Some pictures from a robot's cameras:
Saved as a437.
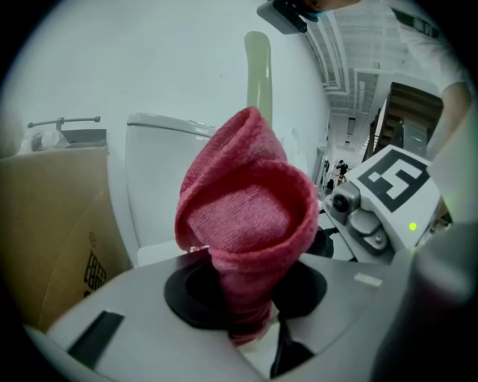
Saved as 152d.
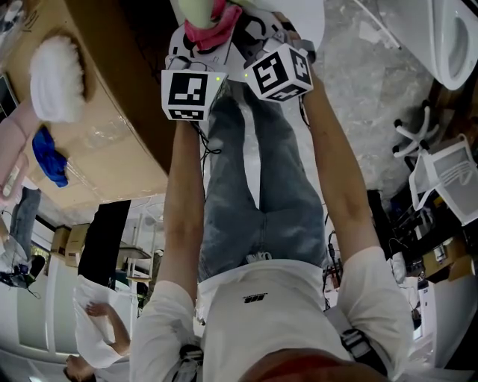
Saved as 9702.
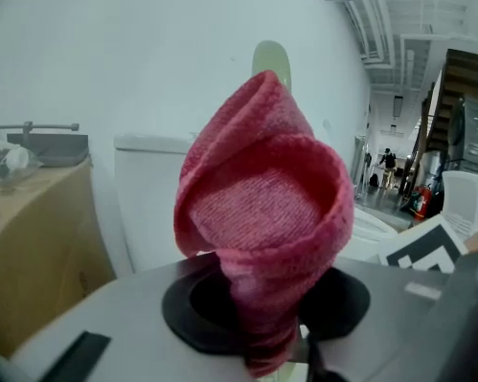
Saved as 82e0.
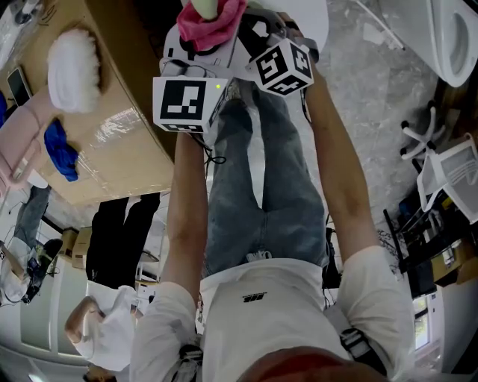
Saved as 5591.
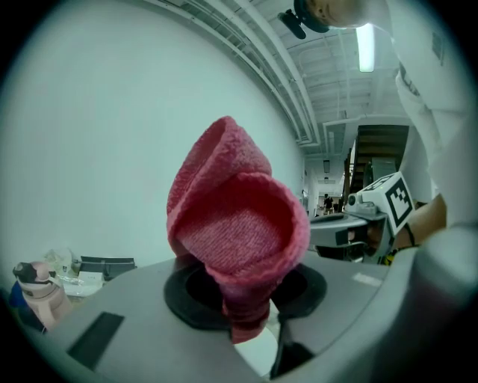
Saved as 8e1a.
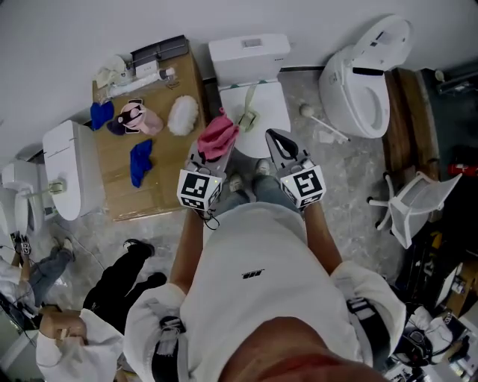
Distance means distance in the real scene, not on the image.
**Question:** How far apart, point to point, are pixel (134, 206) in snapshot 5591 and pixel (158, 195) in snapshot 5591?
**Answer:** 137 millimetres

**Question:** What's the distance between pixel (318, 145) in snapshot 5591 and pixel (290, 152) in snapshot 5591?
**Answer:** 1130 millimetres

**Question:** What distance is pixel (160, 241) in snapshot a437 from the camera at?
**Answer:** 259 millimetres

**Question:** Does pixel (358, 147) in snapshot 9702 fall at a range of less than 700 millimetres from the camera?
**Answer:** no

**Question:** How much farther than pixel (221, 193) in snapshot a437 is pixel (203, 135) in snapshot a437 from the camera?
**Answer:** 199 millimetres

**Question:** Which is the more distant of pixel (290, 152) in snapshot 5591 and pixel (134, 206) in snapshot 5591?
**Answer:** pixel (290, 152) in snapshot 5591

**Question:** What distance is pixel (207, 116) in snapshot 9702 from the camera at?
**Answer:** 462 millimetres

